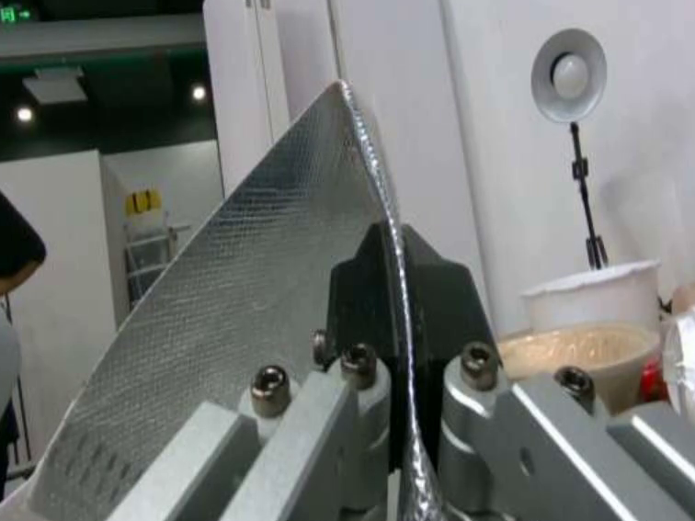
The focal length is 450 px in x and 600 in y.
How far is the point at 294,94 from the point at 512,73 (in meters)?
0.687

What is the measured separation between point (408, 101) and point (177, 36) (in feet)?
11.102

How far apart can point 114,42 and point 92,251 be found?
5.241 ft

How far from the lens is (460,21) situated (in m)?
1.468

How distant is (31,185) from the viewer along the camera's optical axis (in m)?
3.144

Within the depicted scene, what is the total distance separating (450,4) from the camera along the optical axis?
1.505 meters

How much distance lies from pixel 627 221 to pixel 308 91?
37.85 inches

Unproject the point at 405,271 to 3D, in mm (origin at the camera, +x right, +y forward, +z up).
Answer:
(15, 116, -2)

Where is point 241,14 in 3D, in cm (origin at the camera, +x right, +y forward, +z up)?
(-30.5, 125.9, 53.0)

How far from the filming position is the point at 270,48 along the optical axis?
48.98 inches

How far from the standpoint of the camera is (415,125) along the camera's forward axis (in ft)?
4.787

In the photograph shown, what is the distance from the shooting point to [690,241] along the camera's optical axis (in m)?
0.855

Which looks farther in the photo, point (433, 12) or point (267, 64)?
point (433, 12)

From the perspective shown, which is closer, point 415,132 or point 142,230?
point 415,132

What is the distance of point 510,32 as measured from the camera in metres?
1.262

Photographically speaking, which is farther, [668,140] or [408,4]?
[408,4]

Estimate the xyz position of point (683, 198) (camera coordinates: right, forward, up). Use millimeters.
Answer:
(663, 857, 91)

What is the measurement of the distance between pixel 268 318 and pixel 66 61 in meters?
4.625

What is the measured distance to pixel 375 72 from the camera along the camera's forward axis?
1.435m

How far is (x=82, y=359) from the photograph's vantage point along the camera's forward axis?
10.238 feet

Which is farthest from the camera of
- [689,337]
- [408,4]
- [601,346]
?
[408,4]

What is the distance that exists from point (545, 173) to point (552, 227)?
11.4 cm

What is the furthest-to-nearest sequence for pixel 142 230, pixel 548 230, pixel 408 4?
1. pixel 142 230
2. pixel 408 4
3. pixel 548 230
